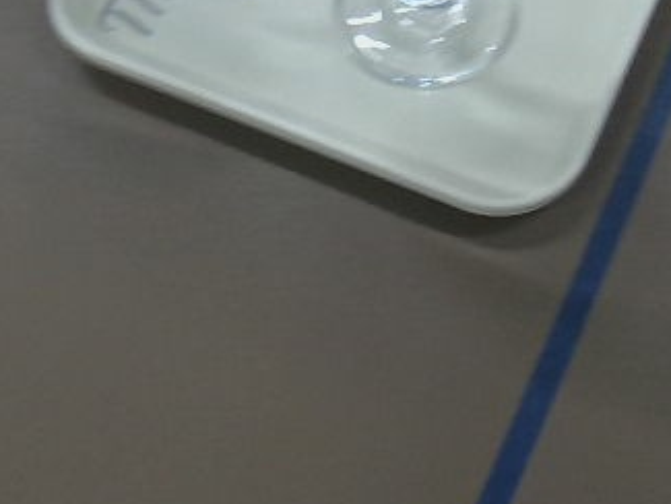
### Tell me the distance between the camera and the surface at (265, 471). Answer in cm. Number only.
33.7

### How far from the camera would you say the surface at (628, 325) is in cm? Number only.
34.2

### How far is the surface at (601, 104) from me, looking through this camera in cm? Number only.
37.4

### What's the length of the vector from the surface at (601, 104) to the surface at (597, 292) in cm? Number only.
7.6

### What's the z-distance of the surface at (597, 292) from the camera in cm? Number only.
34.9

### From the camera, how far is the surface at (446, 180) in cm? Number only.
37.3

